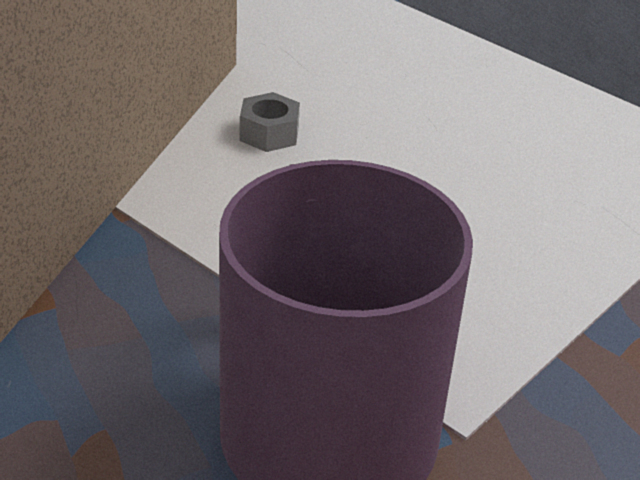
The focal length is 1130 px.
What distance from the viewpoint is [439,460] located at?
463 millimetres

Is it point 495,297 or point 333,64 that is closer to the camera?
point 495,297

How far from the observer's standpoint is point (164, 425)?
1.543 feet

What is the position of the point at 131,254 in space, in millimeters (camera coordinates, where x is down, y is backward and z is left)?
(7, -556, 93)

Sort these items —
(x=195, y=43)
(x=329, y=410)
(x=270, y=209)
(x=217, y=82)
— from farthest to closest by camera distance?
1. (x=217, y=82)
2. (x=195, y=43)
3. (x=270, y=209)
4. (x=329, y=410)

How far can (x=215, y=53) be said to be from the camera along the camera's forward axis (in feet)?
2.179

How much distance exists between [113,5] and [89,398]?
0.595ft

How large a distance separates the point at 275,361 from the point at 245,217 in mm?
63

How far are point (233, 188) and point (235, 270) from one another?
0.722 ft

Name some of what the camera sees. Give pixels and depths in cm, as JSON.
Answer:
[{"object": "mug", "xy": [333, 362], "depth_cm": 38.2}]

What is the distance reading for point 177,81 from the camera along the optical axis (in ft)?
2.034

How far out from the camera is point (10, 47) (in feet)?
1.471

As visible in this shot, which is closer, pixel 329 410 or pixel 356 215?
pixel 329 410

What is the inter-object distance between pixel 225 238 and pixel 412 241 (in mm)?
86

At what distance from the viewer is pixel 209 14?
640mm

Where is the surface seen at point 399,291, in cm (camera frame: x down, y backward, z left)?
(2.1, -46.6, -3.3)

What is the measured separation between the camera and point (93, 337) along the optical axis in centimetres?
50.9

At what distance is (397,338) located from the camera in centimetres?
38.0
